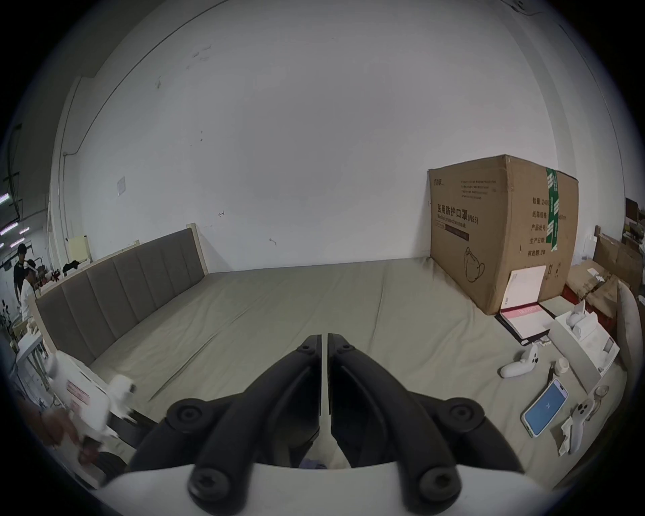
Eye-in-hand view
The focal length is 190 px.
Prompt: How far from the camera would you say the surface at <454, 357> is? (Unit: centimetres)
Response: Roughly 35.2 cm

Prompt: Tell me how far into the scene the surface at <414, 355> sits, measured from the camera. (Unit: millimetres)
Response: Roughly 396 mm

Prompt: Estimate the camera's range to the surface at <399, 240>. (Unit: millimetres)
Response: Roughly 1023 mm

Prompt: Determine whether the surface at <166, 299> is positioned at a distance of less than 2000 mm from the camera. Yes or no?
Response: Yes

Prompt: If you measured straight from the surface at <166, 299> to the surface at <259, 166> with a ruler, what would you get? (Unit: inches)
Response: Roughly 37.2 in

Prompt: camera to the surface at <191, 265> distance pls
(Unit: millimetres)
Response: Roughly 1086 mm

